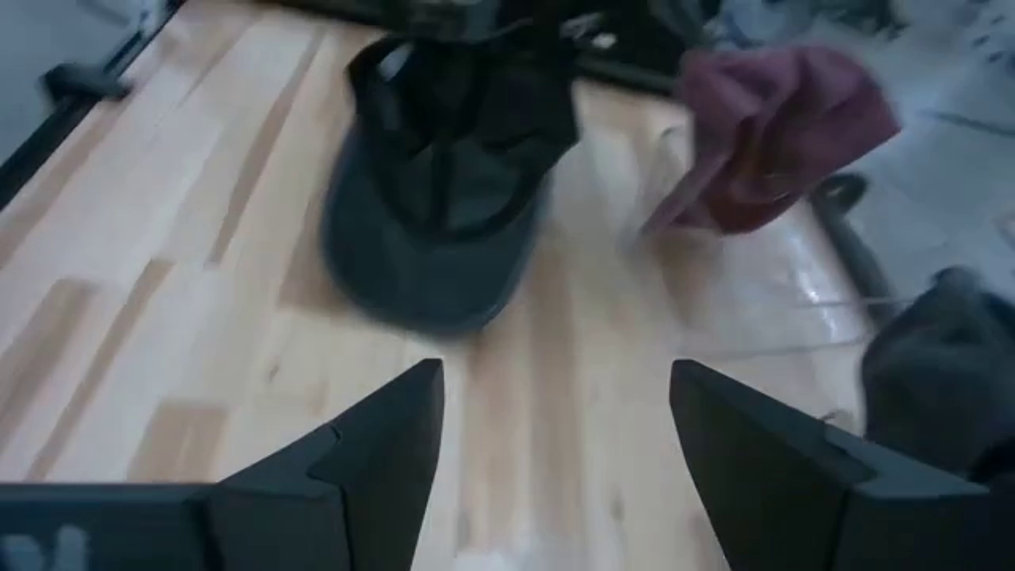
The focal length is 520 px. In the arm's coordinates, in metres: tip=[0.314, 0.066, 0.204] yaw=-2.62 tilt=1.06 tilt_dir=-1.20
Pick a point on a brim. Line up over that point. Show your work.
Brim: at (432, 284)
Spot straight below the gripper: below the picture
Offset right in the picture ≈ -0.014 m
Offset up in the picture ≈ 0.184 m
Picture right, in the arm's axes = (cos(yaw), sin(yaw)) = (cos(-2.62), sin(-2.62)) = (-0.867, -0.498)
Picture up, in the arm's axes = (-sin(yaw), cos(yaw)) = (0.498, -0.867)
Move = offset right × picture right + offset up × picture up = -0.014 × (-0.867, -0.498) + 0.184 × (0.498, -0.867) = (0.104, -0.153) m
Target = tip + move = (0.314, 0.066) + (0.104, -0.153) = (0.418, -0.087) m
Distance to move = √(0.104² + (-0.153)²) = 0.185 m
Already lined up (within 0.02 m)? 0.185 ≥ 0.02, so no
